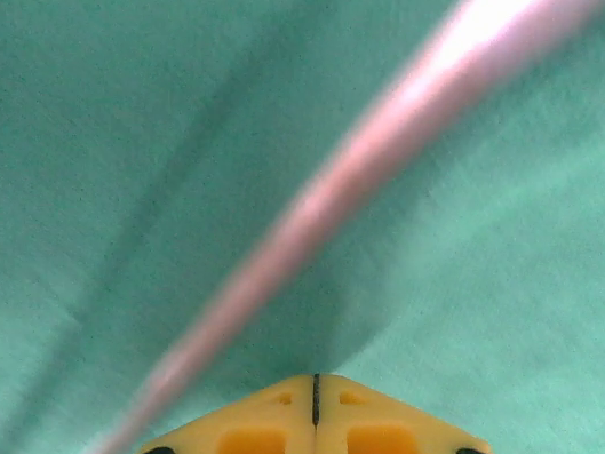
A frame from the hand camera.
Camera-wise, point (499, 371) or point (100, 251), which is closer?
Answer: point (100, 251)
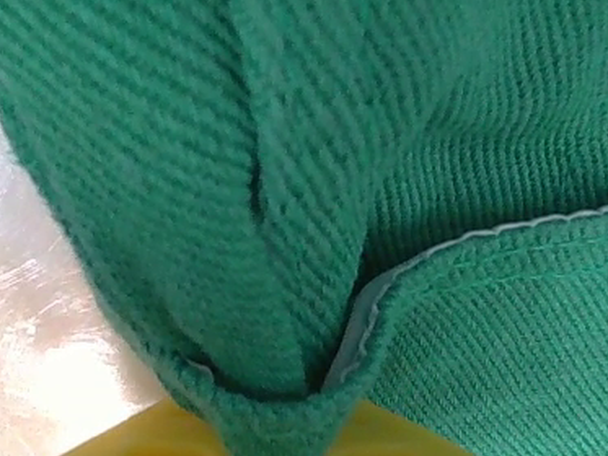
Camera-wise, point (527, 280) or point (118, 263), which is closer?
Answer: point (118, 263)
